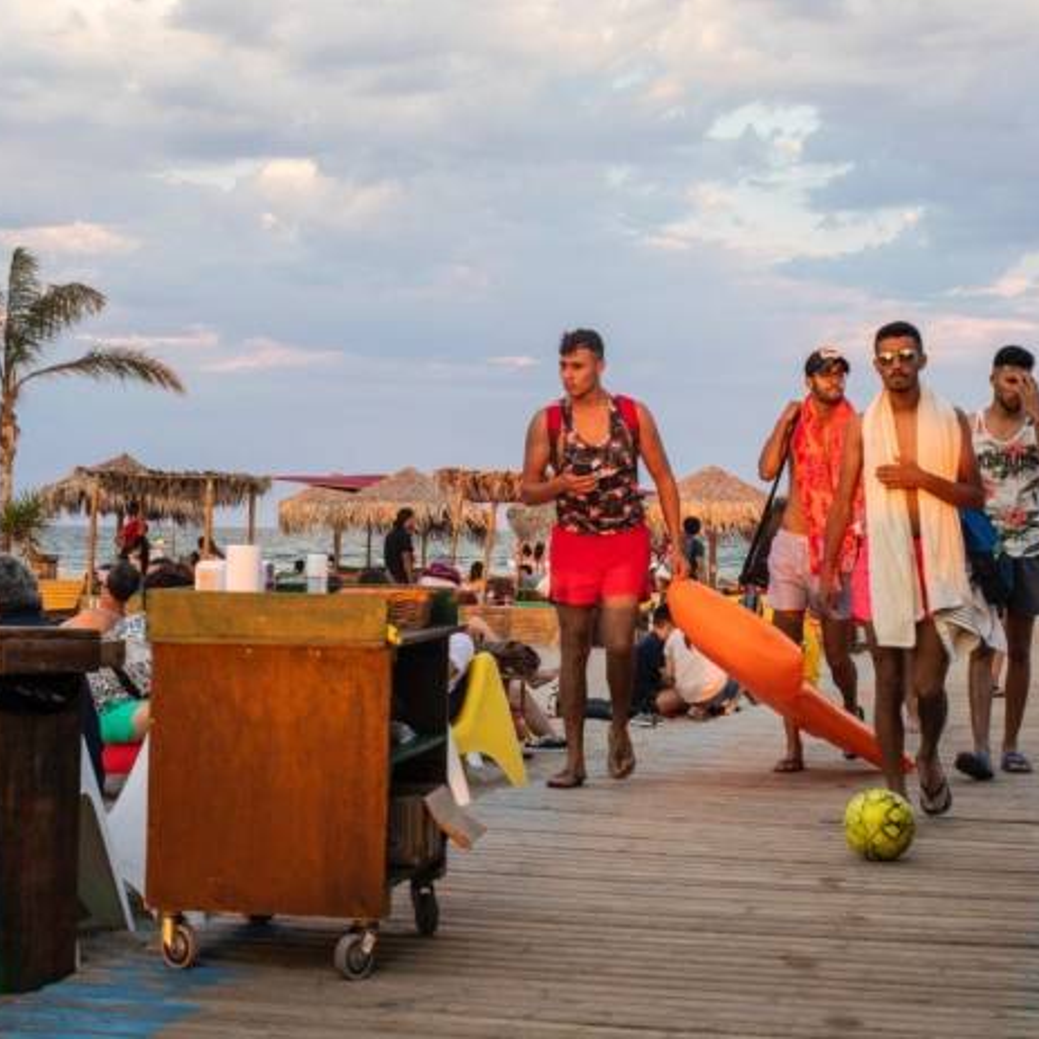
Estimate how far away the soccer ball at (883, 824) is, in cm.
741.0
